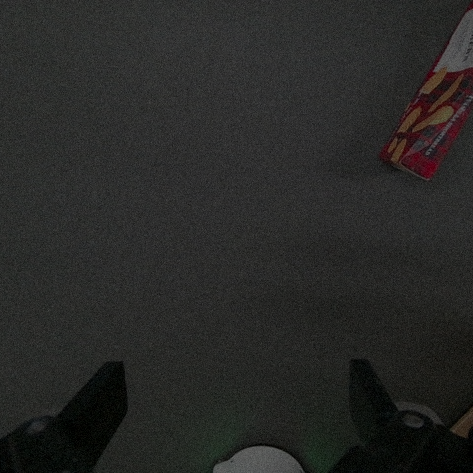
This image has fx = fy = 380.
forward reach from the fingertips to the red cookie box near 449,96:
27.9cm
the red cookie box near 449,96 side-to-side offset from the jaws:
21.7cm right
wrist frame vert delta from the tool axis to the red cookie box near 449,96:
16.6cm up
